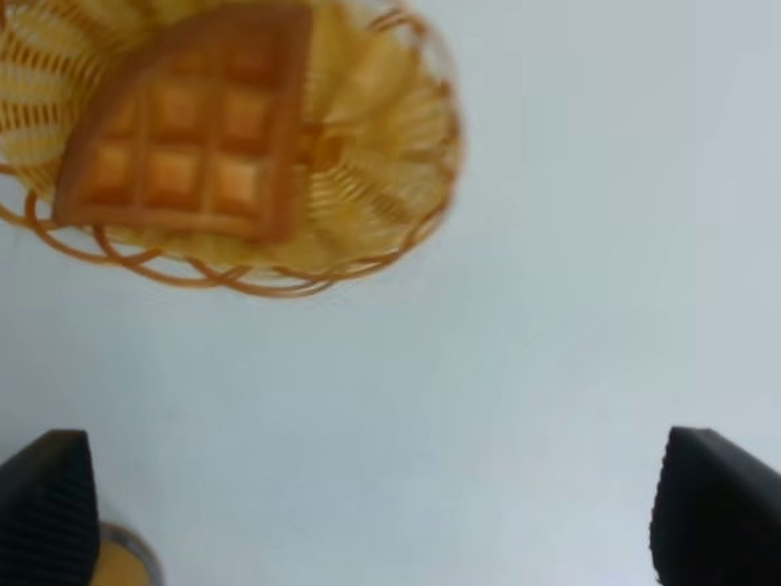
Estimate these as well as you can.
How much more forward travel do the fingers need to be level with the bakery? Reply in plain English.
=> The approach-axis offset between the TCP and the bakery is 0.174 m.
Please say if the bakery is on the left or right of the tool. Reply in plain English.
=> Relative to the gripper, the bakery is on the left.
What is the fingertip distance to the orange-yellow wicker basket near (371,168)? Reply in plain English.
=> The Euclidean distance from the gripper fingertips to the orange-yellow wicker basket is 0.210 m.
